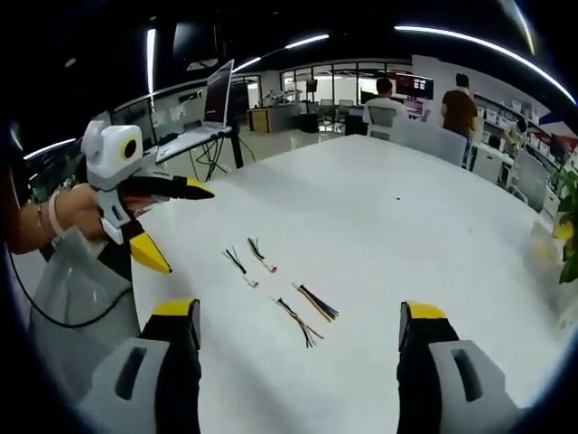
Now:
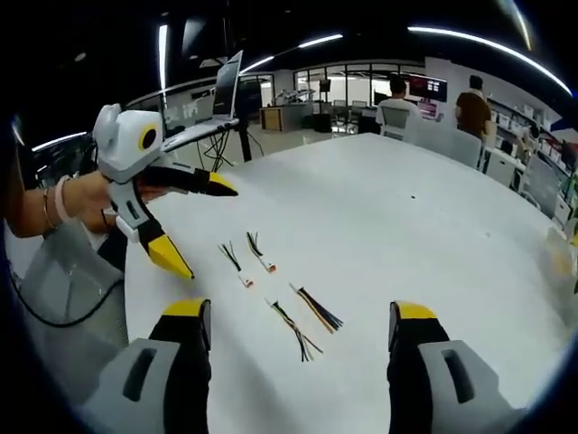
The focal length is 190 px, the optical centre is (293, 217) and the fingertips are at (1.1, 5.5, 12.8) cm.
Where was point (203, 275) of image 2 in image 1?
[209, 278]
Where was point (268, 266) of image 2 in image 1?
[270, 267]
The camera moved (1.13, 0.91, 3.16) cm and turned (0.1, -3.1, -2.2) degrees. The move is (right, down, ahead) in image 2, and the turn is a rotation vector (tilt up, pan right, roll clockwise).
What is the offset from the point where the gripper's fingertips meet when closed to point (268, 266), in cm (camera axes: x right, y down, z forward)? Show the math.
Same point in image 1: (270, 267)
Lens distortion: small
Corrected for the turn = (270, 267) rotated by (-0.1, 3.1, 2.2) degrees = (278, 266)
Parallax in x = 278 - 268 = 10 px
Pixels from centre = 278 - 293 = -15 px
Depth = (focal length * move right - pixels from centre * move ahead) / parallax = (190 * 1.13 - (-15) * 3.16) / 10 = (214.7 - (-47.4)) / 10 = 262.1 / 10 = 26.2 cm
Right of the camera: about -3.6 cm
Down from the camera: about 6.9 cm
Offset = (right, down, depth) - fingertips = (-3.6, 6.9, 26.2) - (1.1, 5.5, 12.8) = (-4.7, 1.4, 13.4) cm
Would closing now pinch that exact spot? no
